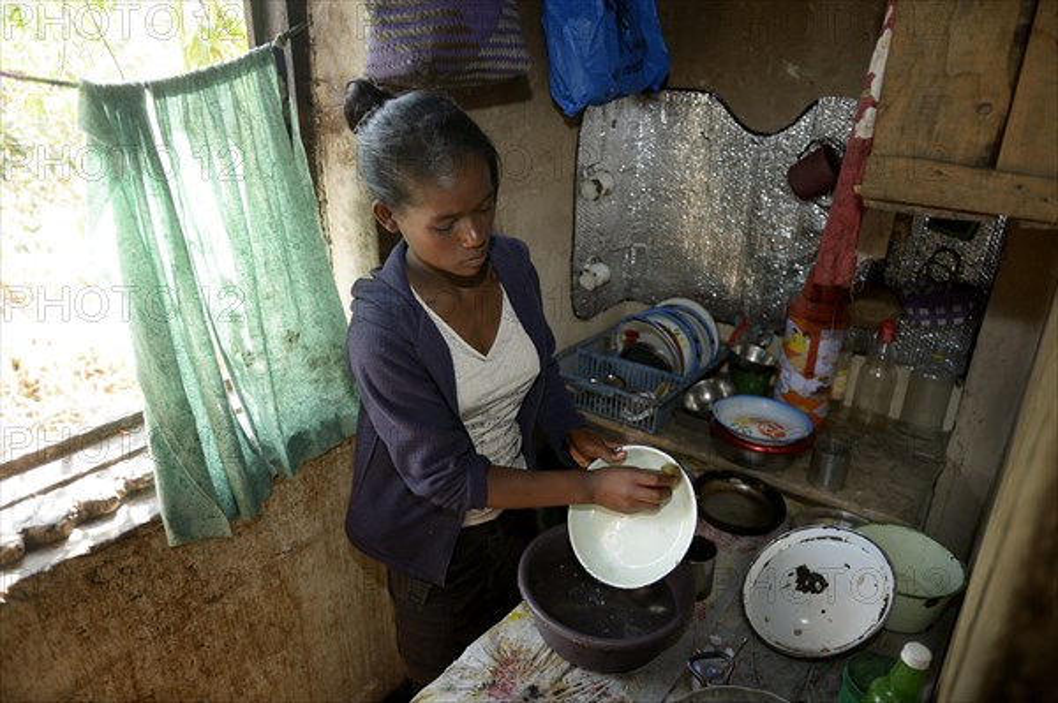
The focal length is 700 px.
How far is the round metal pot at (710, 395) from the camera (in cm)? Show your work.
Edge pixels: (687, 411), (726, 378)
Physical span ≈ 19.1 cm
Span in the image = √((726 - 687)² + (411 - 378)²) = 51 px
Depth = focal length × physical span / span in the image = 700 × 19.1 / 51 = 262.2 cm
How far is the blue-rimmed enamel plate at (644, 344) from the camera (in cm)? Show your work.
Edge pixels: (613, 334), (680, 355)
Physical span ≈ 27.2 cm
Span in the image = √((680 - 613)² + (355 - 334)²) = 70 px
Depth = focal length × physical span / span in the image = 700 × 27.2 / 70 = 272.0 cm
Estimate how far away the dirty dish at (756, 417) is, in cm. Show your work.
Edge pixels: (710, 412), (813, 430)
Physical span ≈ 34.9 cm
Span in the image = √((813 - 710)² + (430 - 412)²) = 105 px
Depth = focal length × physical span / span in the image = 700 × 34.9 / 105 = 232.7 cm
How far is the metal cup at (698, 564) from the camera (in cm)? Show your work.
Edge pixels: (705, 536), (696, 601)
Physical span ≈ 14.8 cm
Span in the image = √((705 - 696)² + (601 - 536)²) = 66 px
Depth = focal length × physical span / span in the image = 700 × 14.8 / 66 = 157.0 cm
